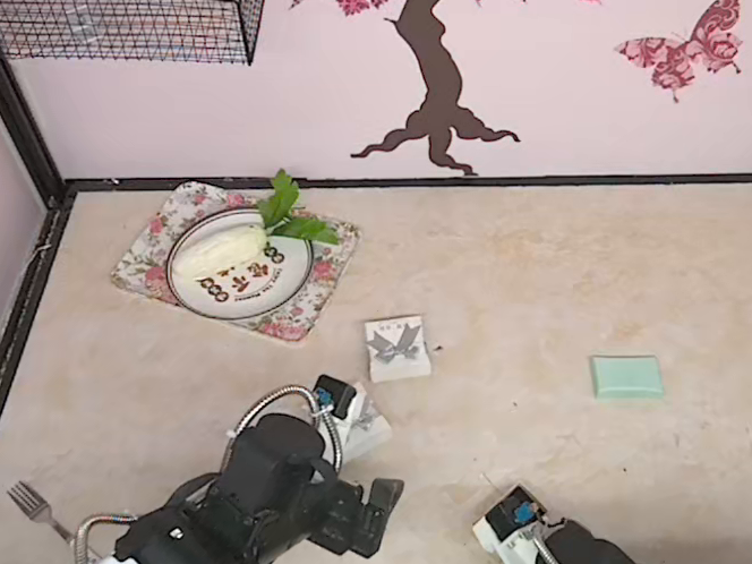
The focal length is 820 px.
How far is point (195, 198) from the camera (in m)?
1.208
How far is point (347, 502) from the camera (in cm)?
71.5
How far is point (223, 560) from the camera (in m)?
0.583
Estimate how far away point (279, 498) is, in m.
0.621
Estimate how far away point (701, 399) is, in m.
1.002
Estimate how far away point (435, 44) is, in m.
1.110
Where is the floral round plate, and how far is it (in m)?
(230, 266), 1.108 m
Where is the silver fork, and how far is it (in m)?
(20, 493), 0.914 m
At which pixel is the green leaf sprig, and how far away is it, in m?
(276, 212), 1.151 m
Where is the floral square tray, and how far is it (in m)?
(296, 318), 1.072 m
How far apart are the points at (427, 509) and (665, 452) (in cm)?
28.4
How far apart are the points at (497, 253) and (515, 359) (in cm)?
17.6
